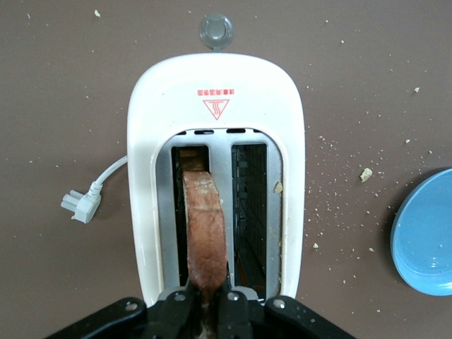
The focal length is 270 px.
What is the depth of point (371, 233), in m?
0.400
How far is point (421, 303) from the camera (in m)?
0.436
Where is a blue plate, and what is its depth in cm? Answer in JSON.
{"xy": [421, 236], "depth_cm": 40.4}
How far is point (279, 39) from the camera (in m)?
0.332
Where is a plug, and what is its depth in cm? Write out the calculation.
Location: (83, 205)
Edges: (69, 192), (97, 206)
Span in pixels = sqrt((97 - 69)^2 + (206 - 192)^2) = 31 px
True span: about 3.8 cm
Depth = focal length * true span / span in pixels = 270 * 3.8 / 31 = 33.1 cm
